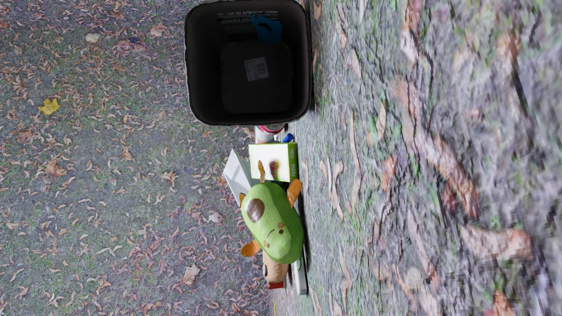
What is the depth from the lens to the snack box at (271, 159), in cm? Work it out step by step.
Edge pixels: (249, 161), (297, 161)
Actual span parallel to the image plane ~ 11.1 cm
Span in the image = 297 - 249 = 48 px
Focal length ~ 400 px
Depth = focal length * actual span / span in the image = 400 * 11.1 / 48 = 92.5 cm
